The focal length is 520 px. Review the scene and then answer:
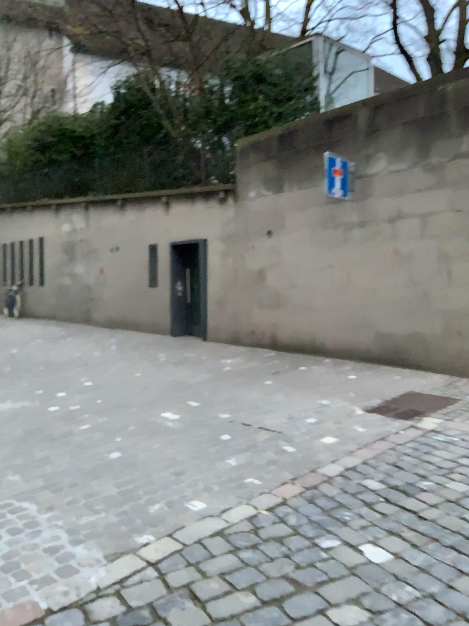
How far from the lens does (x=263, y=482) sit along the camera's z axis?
318 cm

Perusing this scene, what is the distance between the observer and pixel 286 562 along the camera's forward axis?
7.61 ft

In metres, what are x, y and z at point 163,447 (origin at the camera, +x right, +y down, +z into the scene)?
(-0.51, 1.03, 3.80)

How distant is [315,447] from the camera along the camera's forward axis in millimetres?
3740

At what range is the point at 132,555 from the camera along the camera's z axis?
2.40 meters

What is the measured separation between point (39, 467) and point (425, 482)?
2496mm

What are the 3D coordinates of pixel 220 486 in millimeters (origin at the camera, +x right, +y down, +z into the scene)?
(-82, 1079, 3111)

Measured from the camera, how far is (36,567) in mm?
2318

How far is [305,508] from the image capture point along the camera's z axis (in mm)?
2842

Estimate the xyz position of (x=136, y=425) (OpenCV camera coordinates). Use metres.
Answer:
(-0.81, 1.00, 4.36)

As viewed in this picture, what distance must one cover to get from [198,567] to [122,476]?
1139mm

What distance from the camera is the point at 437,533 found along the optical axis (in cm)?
253

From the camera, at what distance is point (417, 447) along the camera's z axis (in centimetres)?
368

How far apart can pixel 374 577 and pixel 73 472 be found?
6.67ft

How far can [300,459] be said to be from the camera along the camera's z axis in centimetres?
352
